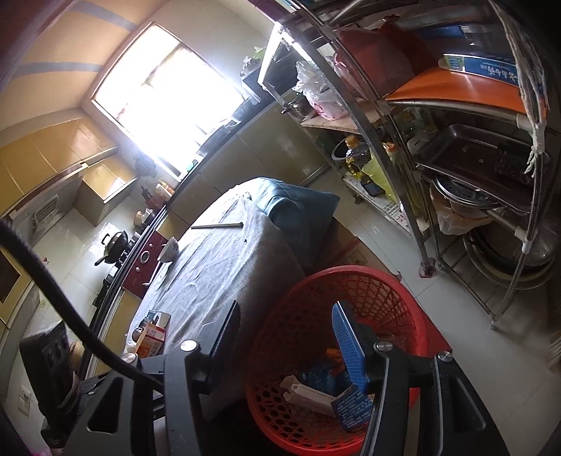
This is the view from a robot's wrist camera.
The z-distance from the camera to the point at (394,174) is 0.461 metres.
In the real scene, the point at (249,170) and the point at (384,289) are separated by 1.577 metres, point to point.
As the crow flies, the point at (401,219) to the point at (394,174) is 0.268 metres.
The range from the camera to the point at (384,289) is 0.234 metres.
Looking through the camera, the point at (401,219) is about 0.673 metres away.
Judging by eye, the point at (184,419) is 0.041 metres from the camera.
